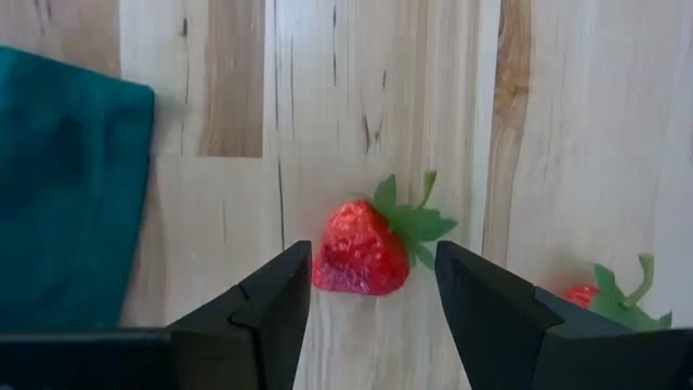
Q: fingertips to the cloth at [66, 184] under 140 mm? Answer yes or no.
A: yes
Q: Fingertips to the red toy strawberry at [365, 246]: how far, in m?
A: The red toy strawberry at [365, 246] lies roughly 0.007 m from the fingertips.
